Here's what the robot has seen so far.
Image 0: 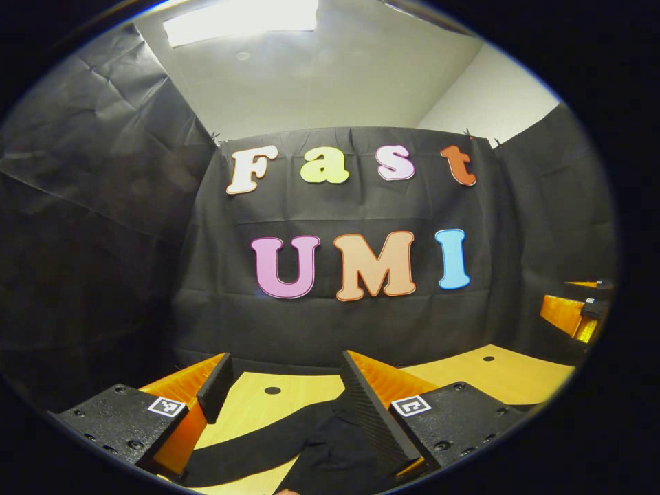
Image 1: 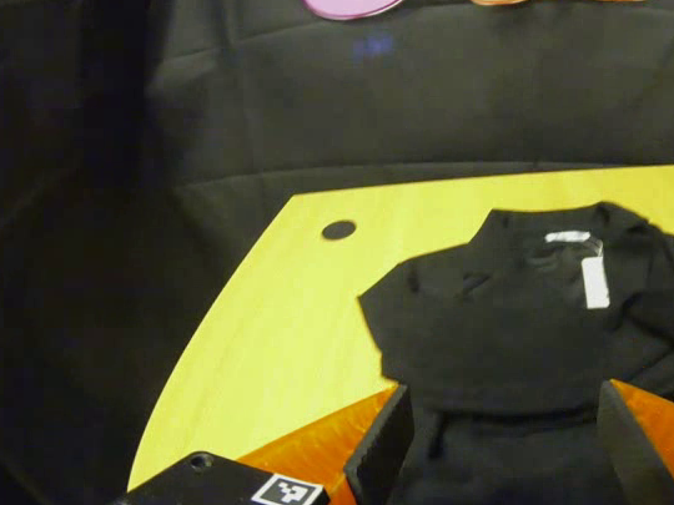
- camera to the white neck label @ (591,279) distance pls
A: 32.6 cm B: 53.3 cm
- A: 32.6 cm
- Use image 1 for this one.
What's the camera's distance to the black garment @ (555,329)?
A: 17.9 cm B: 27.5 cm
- B: 27.5 cm
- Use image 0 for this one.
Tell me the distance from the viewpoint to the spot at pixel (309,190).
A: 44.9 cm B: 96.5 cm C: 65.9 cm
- B: 96.5 cm
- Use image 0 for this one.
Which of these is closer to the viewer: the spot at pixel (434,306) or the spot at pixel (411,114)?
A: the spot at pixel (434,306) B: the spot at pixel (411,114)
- A: the spot at pixel (434,306)
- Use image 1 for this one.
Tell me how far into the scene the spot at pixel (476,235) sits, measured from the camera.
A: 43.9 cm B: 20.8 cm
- A: 43.9 cm
